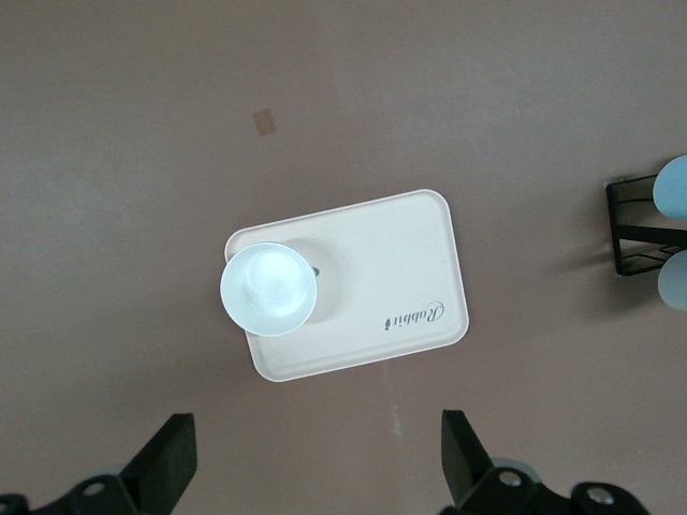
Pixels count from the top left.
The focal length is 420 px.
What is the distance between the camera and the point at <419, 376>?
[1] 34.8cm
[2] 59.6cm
[2]
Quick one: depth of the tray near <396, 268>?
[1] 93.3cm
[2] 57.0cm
[2]
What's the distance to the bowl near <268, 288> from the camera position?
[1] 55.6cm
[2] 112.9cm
[1]
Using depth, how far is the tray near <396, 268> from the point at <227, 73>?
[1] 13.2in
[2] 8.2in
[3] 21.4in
[1]
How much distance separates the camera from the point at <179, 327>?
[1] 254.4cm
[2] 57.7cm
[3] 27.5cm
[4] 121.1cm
[2]
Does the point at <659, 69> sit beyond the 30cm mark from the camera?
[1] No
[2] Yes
[2]
